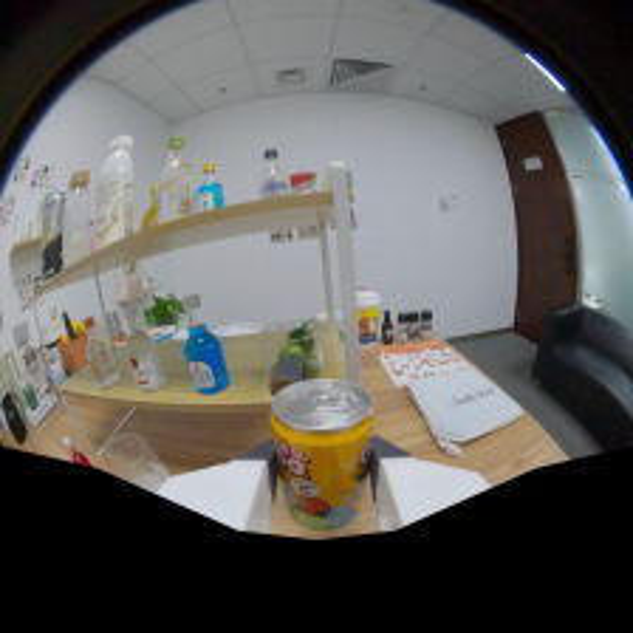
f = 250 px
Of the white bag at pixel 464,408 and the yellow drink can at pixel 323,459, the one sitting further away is the white bag.
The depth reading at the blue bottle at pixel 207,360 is 216 millimeters.
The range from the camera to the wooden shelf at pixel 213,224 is 178 millimeters.
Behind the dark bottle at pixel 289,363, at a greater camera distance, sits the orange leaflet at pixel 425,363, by 365 millimeters.
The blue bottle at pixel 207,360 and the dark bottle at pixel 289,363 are 89 millimeters apart.
